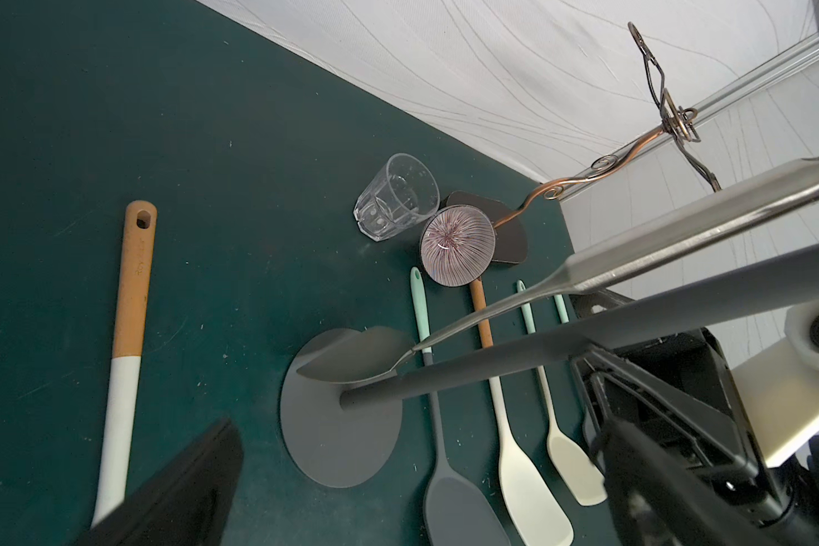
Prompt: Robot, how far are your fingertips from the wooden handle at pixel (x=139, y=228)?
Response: I estimate 13 inches.

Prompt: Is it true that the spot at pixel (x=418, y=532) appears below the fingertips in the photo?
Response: Yes.

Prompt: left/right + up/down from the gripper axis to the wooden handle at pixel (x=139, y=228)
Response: To center the wooden handle at pixel (x=139, y=228) on the tool axis, the gripper moves 9 inches left and 2 inches down.

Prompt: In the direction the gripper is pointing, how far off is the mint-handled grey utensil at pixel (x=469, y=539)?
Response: Around 6 inches forward.

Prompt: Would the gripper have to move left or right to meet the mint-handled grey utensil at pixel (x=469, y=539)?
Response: My answer: right.

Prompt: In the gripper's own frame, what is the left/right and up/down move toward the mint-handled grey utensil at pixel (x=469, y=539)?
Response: It's 2 inches right and 14 inches down in the gripper's frame.

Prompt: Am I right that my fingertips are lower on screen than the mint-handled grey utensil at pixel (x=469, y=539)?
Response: No.

